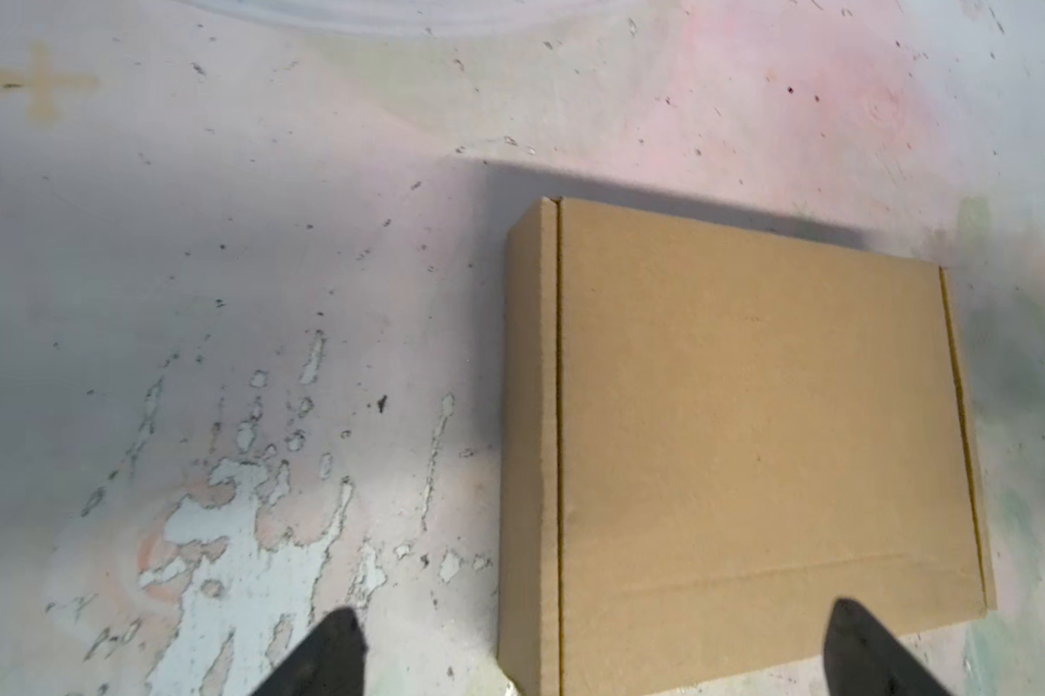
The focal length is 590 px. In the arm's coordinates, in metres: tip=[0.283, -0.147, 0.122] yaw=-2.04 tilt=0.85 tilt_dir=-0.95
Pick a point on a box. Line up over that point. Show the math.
Box: pixel (753, 441)
Going straight down, the gripper lands at: (420, 543)
Error right in the picture ≈ 0.104 m
Error up in the picture ≈ 0.029 m
Picture right, in the arm's axes = (cos(yaw), sin(yaw)) = (cos(-2.04), sin(-2.04)) = (-0.452, -0.892)
Picture up, in the arm's axes = (-sin(yaw), cos(yaw)) = (0.892, -0.452)
Move = error right · picture right + error up · picture up = 0.104 · (-0.452, -0.892) + 0.029 · (0.892, -0.452) = (-0.021, -0.106) m
New position = tip + move = (0.283, -0.147) + (-0.021, -0.106) = (0.262, -0.253) m
Length of the move = √((-0.021)² + (-0.106)²) = 0.108 m
Already lined up (within 0.02 m)? 0.108 ≥ 0.02, so no
